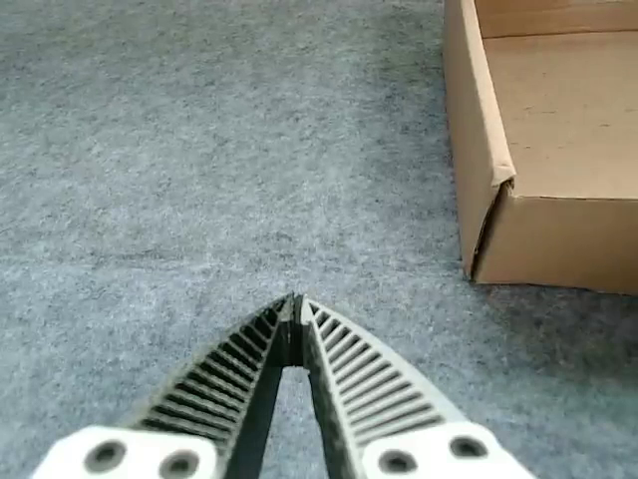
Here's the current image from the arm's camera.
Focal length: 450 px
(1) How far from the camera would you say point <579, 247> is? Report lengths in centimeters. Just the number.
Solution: 15.5
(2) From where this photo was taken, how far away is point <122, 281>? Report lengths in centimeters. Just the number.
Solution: 20.9
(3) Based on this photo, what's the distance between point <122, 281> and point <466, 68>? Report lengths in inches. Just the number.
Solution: 7.0
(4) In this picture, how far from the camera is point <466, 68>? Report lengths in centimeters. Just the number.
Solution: 18.3
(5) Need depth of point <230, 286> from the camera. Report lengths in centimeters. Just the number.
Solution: 20.0
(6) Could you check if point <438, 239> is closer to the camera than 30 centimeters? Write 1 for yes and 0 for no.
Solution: 1
